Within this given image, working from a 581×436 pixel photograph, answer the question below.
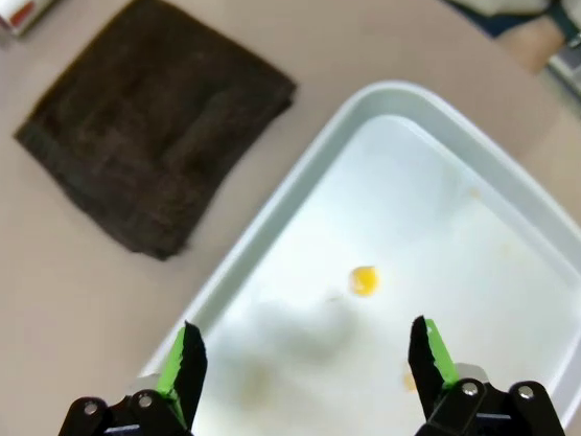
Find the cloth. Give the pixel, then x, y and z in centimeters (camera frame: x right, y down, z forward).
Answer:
[156, 122], at (-9.3, -6.6, 24.8)

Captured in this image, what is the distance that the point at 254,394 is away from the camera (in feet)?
0.771

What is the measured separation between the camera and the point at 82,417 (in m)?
0.086

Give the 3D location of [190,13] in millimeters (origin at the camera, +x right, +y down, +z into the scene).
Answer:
(-83, -170, 278)

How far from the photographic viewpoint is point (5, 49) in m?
0.260

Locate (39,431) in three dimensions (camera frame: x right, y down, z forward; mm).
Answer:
(-196, 166, 217)

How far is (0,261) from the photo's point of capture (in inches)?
9.22

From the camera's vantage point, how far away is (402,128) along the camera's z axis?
272mm

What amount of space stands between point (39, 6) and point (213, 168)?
0.770 feet

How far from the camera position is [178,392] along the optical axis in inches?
4.28

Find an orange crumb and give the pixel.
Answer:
(365, 279)

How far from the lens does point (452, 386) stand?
93 mm

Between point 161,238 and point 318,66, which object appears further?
point 318,66

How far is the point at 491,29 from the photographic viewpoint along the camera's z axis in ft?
1.158

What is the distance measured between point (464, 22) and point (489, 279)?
0.781 feet

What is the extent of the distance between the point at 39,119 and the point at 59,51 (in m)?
0.073

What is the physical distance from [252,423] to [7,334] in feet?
0.651

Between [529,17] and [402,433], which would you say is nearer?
[402,433]

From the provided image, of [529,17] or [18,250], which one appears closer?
[18,250]

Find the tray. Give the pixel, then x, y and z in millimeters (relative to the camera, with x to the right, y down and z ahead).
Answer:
[542,231], at (210, 11, 270)
